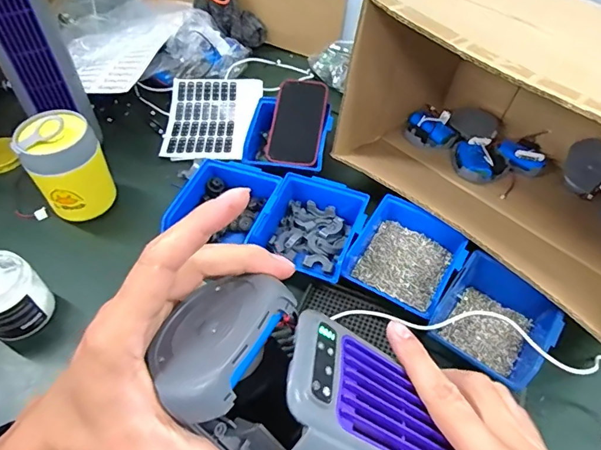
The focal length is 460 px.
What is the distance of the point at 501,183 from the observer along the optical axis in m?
0.651

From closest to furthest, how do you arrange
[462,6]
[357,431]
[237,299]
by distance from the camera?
[357,431] → [237,299] → [462,6]

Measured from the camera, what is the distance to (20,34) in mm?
574

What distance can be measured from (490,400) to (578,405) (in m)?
0.308

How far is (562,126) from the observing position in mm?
688

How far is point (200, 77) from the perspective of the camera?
855 millimetres

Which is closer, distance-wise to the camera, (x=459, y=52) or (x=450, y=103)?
(x=459, y=52)

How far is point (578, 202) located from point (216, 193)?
508mm

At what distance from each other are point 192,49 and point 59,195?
374 mm

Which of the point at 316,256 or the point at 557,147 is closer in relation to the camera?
the point at 316,256

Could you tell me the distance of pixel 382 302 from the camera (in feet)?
1.762

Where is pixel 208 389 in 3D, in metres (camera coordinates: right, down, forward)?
(-0.041, 0.074, 0.203)

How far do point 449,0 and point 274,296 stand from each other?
462mm

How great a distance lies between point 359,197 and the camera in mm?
591

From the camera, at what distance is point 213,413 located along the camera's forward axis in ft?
0.678

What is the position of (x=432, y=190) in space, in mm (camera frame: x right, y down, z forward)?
(178, -47, 611)

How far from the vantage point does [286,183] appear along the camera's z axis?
1.995ft

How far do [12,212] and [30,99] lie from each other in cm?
17.0

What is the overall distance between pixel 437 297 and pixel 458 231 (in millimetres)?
91

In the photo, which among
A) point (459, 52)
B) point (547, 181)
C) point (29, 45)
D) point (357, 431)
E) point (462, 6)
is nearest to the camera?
point (357, 431)

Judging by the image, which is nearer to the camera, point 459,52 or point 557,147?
point 459,52

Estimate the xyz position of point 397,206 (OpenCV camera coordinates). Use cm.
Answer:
(12.5, -2.3, 58.7)

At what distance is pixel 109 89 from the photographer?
2.375ft
